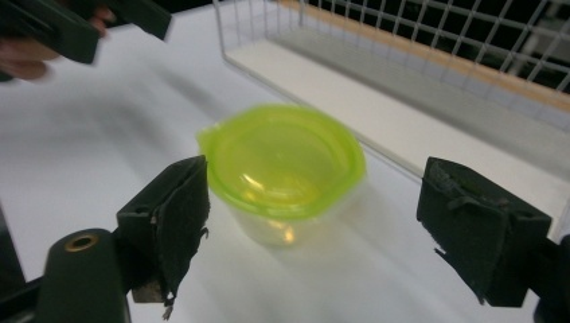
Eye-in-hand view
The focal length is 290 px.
Q: Please compute the straight-line distance between the surface at column 227, row 259 and the surface at column 475, row 164. Use metres.
A: It comes to 0.225m.
Q: In the actual world, the surface at column 151, row 283 is how far from the surface at column 49, row 163? Use metres.
A: They're about 0.271m apart.
Q: Give the depth of the surface at column 227, row 259 relative to the camera. Use metres.
A: I'd estimate 0.205m.
Q: Need depth of the surface at column 442, row 127 from the camera. Use metres.
A: It's about 0.295m away.
Q: What distance is the surface at column 145, row 256 from the camera at? Use metres.
A: Roughly 0.067m from the viewpoint.
Q: Which is further into the scene, the surface at column 305, row 77 or the surface at column 151, row 283?
A: The surface at column 305, row 77, it's more distant.
